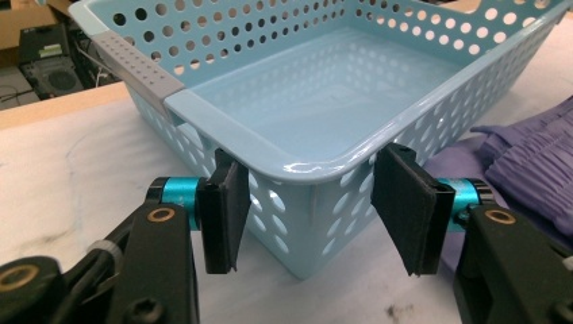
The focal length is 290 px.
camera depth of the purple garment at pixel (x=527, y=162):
150 millimetres.
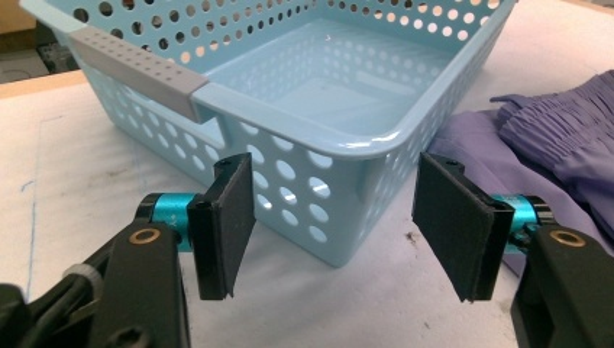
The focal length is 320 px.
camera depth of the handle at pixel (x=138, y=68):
122 millimetres.
